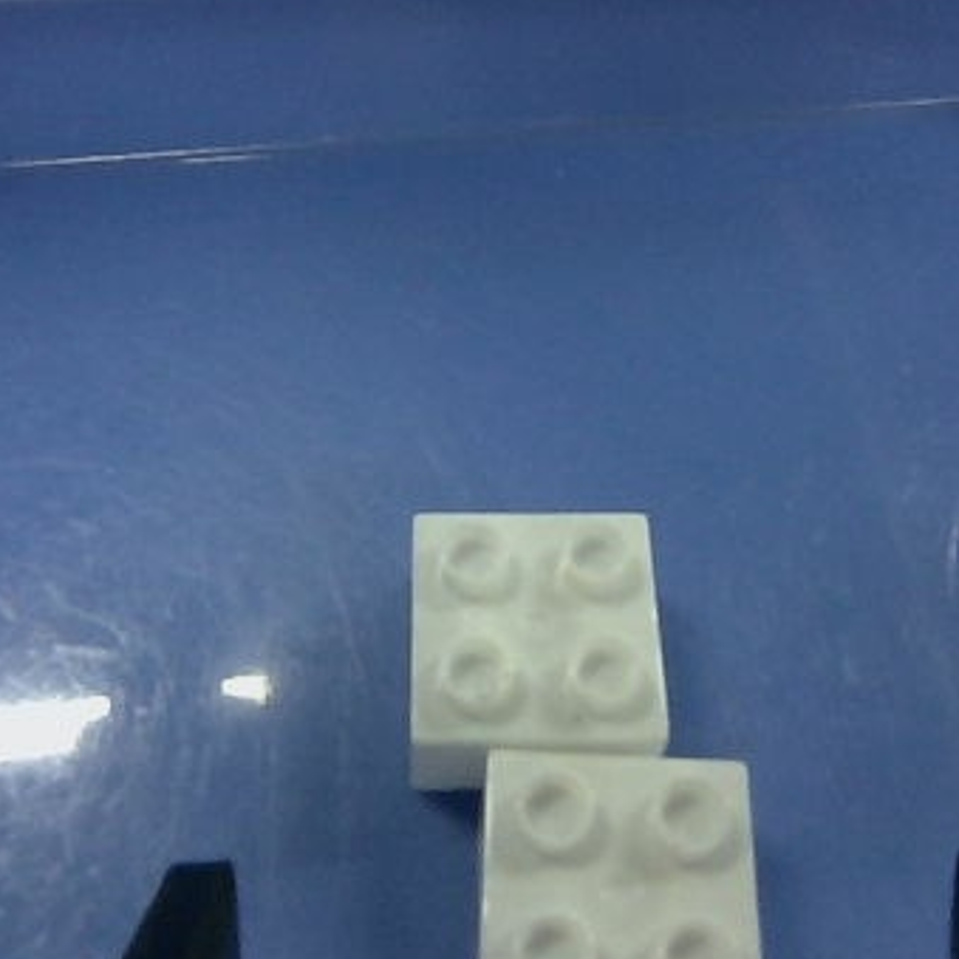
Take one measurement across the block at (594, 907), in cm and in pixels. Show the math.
Real size ≈ 3.2 cm
Opposite edges: (482, 903), (756, 915)
Size in pixels = √((756 − 482)² + (915 − 903)²) = 274 px
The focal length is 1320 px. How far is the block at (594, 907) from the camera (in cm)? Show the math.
Distance = focal length × real size ÷ size in pixels = 1320 × 3.2 ÷ 274 = 15.4 cm
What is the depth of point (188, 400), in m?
0.209
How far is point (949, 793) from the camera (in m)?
0.180
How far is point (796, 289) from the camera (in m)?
0.227
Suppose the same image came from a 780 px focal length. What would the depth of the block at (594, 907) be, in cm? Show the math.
Distance = focal length × real size ÷ size in pixels = 780 × 3.2 ÷ 274 = 9.1 cm
